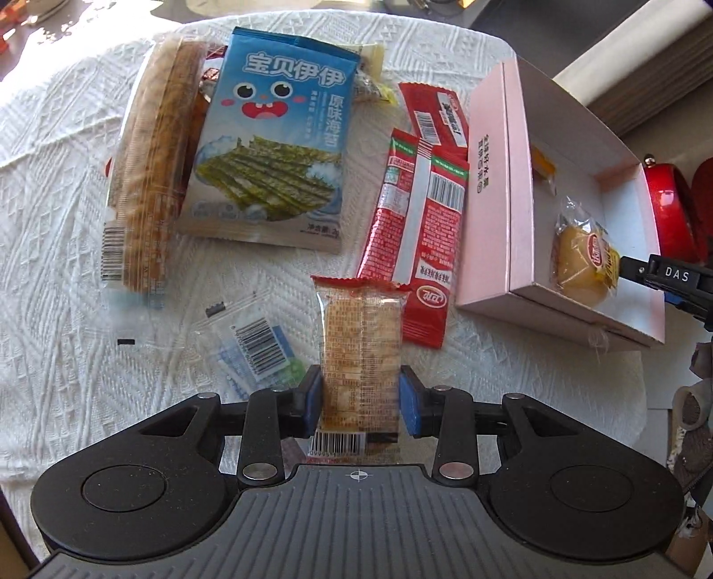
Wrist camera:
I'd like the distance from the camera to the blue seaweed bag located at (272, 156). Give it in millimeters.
~167 mm.

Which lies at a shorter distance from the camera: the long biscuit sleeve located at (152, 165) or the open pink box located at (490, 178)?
The long biscuit sleeve.

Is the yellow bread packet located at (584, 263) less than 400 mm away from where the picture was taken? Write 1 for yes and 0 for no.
1

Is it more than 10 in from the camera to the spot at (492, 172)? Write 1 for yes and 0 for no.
0

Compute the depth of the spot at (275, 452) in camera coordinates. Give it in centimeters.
~6.7 cm.

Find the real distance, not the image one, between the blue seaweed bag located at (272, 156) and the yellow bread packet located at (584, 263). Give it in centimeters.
~24.0 cm.

